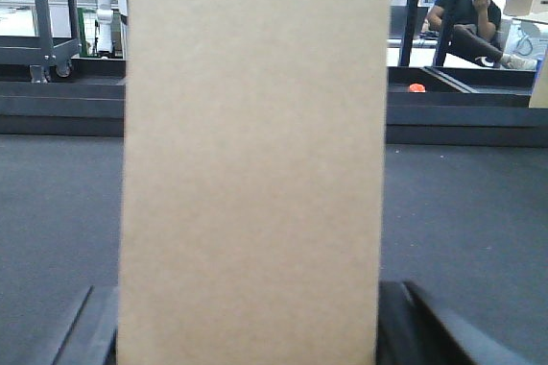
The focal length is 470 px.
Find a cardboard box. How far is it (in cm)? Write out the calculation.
Position in the image: (255, 162)
Edge pixels: (123, 196), (382, 204)
Span in pixels = √((382 − 123)² + (204 − 196)²) = 259 px
True span ≈ 5.0 cm
Depth = focal length × true span ÷ span in pixels = 470 × 5.0 ÷ 259 = 9.1 cm
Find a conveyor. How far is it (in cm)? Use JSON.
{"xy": [21, 220], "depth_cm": 66.8}
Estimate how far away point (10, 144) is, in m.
0.935
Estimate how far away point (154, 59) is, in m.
0.091
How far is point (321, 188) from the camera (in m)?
0.090
